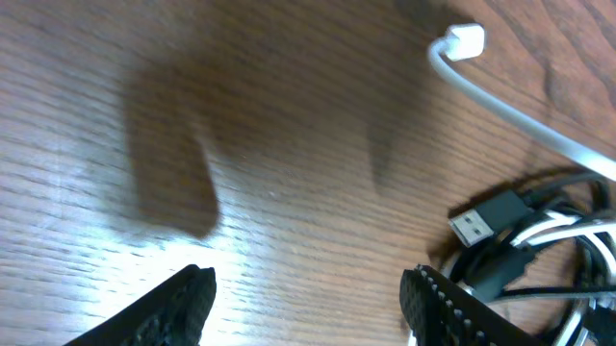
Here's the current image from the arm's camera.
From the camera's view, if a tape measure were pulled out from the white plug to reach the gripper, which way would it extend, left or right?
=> Left.
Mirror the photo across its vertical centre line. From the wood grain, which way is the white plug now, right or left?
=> Left.
